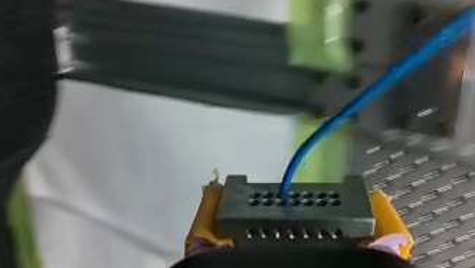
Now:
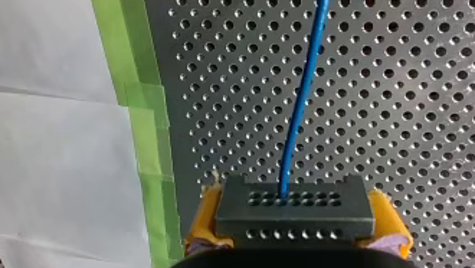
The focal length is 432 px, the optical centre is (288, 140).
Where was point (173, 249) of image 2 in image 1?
out of view
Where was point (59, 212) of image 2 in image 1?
out of view
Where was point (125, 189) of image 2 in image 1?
out of view
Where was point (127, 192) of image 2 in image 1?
out of view
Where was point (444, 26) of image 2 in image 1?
out of view
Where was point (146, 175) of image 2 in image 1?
out of view
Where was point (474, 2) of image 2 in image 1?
out of view
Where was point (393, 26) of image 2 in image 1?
out of view
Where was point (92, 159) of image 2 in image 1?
out of view
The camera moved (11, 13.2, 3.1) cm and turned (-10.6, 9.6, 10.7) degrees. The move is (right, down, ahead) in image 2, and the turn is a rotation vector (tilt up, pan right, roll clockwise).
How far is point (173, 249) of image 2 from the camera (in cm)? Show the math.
Match in image 1: out of view, so can't triangulate
Estimated depth ≈ 53.4 cm
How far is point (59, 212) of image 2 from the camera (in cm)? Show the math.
Match in image 1: out of view, so can't triangulate
Estimated depth ≈ 55.1 cm
